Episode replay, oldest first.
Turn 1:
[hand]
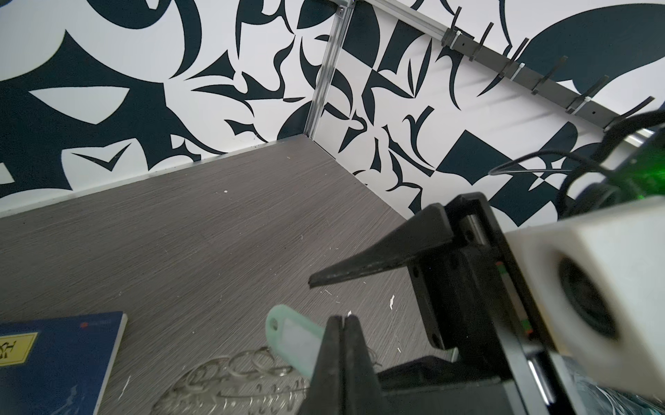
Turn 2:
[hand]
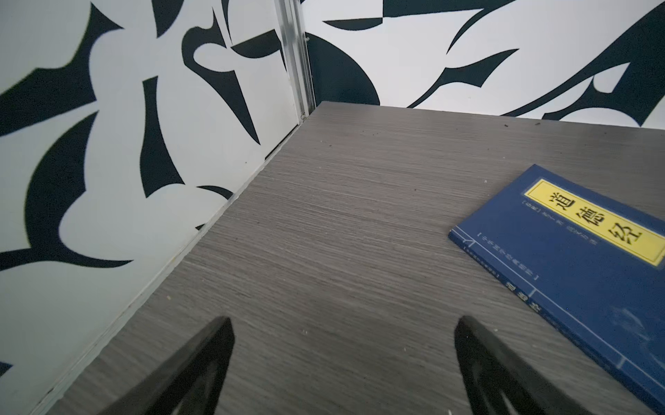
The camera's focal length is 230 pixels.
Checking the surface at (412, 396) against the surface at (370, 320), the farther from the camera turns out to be the surface at (370, 320).
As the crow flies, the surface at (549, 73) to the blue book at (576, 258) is 30 centimeters.
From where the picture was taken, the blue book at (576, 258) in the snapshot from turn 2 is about 18 centimeters away.
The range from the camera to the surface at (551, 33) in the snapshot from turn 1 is 49 centimeters.
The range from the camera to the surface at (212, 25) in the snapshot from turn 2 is 29 centimeters.
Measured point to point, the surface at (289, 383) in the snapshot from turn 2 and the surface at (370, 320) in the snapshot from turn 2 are 7 centimeters apart.
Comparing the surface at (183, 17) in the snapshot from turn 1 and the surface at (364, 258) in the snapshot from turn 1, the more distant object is the surface at (183, 17) in the snapshot from turn 1.
